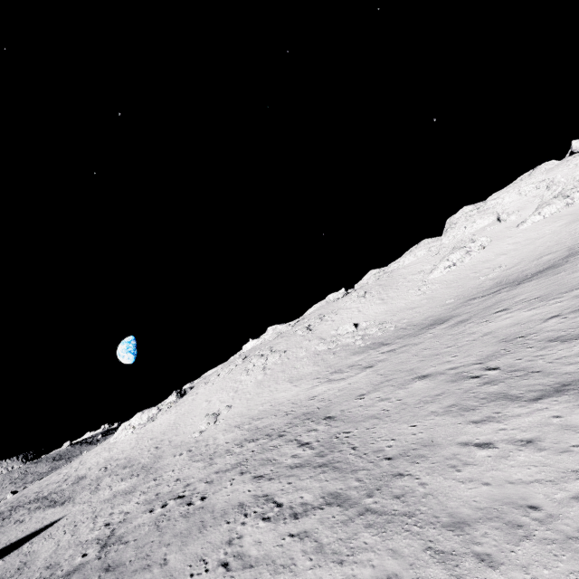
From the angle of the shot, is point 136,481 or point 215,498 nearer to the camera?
point 215,498

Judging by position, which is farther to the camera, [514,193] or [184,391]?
[514,193]

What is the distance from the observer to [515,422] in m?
10.9

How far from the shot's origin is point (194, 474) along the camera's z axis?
2181 centimetres

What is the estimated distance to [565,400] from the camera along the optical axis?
10.8 m

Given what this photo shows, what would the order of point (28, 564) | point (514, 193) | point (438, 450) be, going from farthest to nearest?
point (514, 193) > point (28, 564) > point (438, 450)

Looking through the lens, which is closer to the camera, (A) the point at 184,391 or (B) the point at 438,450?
(B) the point at 438,450

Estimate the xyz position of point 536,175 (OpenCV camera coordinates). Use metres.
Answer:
(50.43, -23.22, 59.22)

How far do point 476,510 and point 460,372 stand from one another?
376 inches

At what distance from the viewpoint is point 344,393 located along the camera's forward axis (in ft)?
73.7

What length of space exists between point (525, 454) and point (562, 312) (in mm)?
12409

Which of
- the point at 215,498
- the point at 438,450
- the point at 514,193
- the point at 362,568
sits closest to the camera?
the point at 362,568

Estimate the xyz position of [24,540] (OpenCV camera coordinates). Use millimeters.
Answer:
(-22280, 21138, 24375)

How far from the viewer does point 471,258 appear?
1844 inches

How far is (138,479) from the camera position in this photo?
27578mm

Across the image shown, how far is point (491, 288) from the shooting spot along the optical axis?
109ft

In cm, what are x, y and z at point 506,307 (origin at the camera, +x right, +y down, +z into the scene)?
(1738, 141, 2322)

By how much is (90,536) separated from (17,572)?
16.3ft

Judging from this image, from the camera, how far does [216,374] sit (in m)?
52.1

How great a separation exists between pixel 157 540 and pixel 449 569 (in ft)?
44.9

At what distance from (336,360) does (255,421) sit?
11542 millimetres

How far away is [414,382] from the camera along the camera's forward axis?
1819 cm

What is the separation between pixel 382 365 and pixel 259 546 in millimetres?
17332
